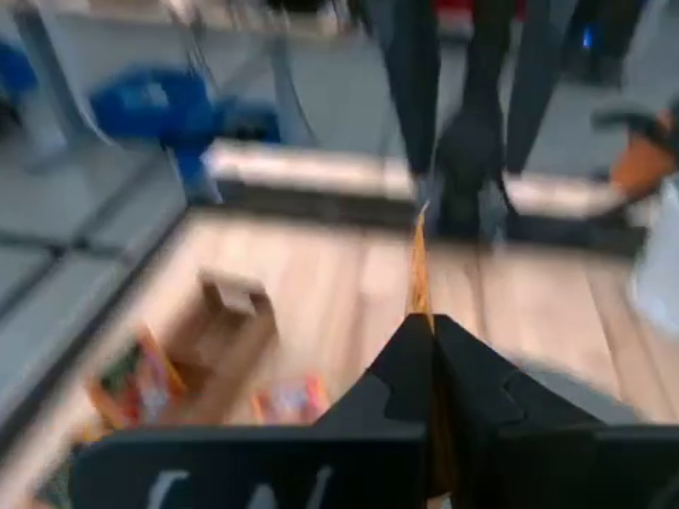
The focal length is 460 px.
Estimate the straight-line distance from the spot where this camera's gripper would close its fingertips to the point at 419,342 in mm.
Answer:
23

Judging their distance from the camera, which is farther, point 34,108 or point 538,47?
point 34,108

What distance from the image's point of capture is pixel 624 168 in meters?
1.926

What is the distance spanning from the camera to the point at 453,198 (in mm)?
571

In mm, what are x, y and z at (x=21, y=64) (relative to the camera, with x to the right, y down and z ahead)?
(-1880, -1136, 2941)

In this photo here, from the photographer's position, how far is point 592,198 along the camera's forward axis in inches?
26.62

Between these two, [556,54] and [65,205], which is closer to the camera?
[556,54]

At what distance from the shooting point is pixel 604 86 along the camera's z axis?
11.356 feet

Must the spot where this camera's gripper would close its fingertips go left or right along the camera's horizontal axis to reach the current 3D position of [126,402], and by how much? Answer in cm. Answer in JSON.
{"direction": "left", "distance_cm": 18.5}

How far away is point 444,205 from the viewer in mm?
584

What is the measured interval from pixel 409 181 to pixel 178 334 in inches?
16.52

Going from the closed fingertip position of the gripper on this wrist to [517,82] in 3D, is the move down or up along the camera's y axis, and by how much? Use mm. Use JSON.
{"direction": "up", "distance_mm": 68}

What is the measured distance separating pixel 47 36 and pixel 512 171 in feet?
9.592

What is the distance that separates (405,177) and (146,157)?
2.207 meters

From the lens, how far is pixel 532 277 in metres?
0.550

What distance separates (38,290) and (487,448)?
80.33 inches

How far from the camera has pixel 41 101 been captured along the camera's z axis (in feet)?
10.065

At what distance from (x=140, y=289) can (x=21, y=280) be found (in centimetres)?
158.7

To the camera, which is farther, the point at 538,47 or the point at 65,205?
the point at 65,205

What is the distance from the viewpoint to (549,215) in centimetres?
62.3

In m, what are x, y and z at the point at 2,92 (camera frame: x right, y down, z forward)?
(-1.896, -0.918, 2.803)

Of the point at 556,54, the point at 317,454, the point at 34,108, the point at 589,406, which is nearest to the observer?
the point at 317,454

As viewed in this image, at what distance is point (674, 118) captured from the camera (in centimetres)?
174.9

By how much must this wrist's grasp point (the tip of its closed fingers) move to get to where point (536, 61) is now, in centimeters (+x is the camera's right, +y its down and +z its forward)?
(3.2, -7.3, 1.3)

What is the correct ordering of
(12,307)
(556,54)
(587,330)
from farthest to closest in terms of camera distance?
(12,307)
(587,330)
(556,54)

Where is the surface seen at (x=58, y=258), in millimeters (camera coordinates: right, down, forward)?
(-1096, 14, 1919)

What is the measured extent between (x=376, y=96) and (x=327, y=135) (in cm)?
69.2
